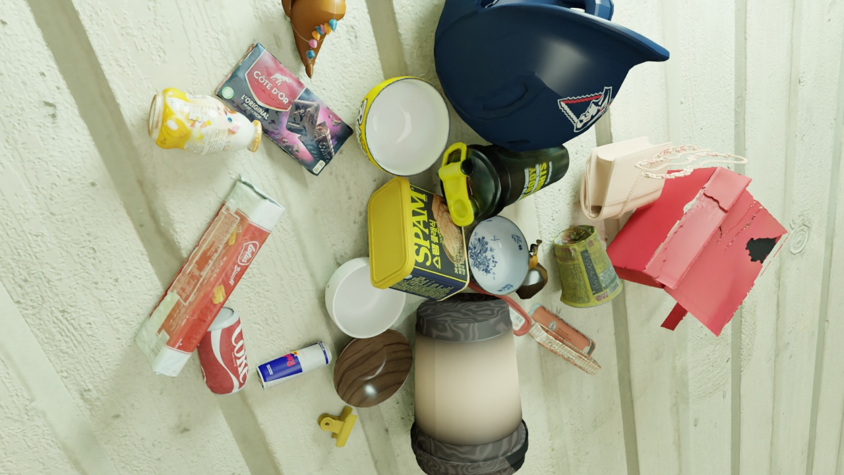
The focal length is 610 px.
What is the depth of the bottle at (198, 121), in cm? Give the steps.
Edges: (149, 113), (261, 138)
Actual span ≈ 12.0 cm
Span in pixels = √((261 − 149)² + (138 − 113)²) = 115 px
Depth = focal length × actual span ÷ span in pixels = 610 × 12.0 ÷ 115 = 63.7 cm
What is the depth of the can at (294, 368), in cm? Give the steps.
Edges: (259, 378), (328, 351)
Actual span ≈ 9.6 cm
Span in pixels = √((328 − 259)² + (378 − 351)²) = 74 px
Depth = focal length × actual span ÷ span in pixels = 610 × 9.6 ÷ 74 = 79.1 cm
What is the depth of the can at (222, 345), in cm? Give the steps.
Edges: (221, 308), (236, 392)
Actual span ≈ 10.1 cm
Span in pixels = √((236 − 221)² + (392 − 308)²) = 85 px
Depth = focal length × actual span ÷ span in pixels = 610 × 10.1 ÷ 85 = 72.5 cm
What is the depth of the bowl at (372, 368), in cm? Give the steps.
Edges: (334, 366), (411, 366)
Actual span ≈ 10.8 cm
Span in pixels = 411 − 334 = 77 px
Depth = focal length × actual span ÷ span in pixels = 610 × 10.8 ÷ 77 = 85.6 cm
